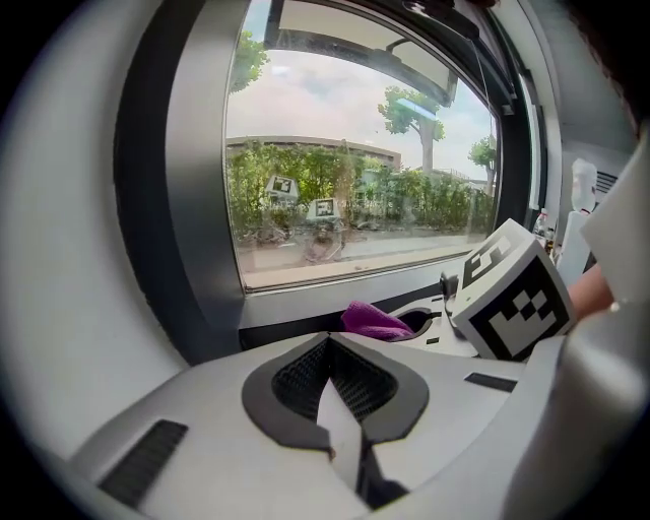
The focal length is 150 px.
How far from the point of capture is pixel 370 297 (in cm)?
22.5

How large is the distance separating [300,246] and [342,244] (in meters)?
0.078

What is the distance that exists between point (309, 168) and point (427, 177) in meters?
0.267

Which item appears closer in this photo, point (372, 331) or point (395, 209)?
point (372, 331)

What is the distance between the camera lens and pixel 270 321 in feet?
0.574

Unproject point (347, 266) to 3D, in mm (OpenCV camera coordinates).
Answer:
(40, 15, 292)

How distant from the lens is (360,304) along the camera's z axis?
166 millimetres

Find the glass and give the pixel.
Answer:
[355, 184]

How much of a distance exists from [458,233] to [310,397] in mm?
546

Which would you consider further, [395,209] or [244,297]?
[395,209]

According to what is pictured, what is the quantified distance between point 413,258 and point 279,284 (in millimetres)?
310

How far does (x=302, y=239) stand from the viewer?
0.253 metres

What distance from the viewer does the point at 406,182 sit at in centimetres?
28.0

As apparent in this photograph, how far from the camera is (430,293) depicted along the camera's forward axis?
25.8 cm

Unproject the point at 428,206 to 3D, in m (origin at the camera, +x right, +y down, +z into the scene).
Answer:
(0.239, -0.124, 0.316)

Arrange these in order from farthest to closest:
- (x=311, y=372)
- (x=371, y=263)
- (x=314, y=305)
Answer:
(x=371, y=263) > (x=314, y=305) > (x=311, y=372)

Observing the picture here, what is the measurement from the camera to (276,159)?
0.663 feet

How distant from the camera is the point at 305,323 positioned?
0.184m
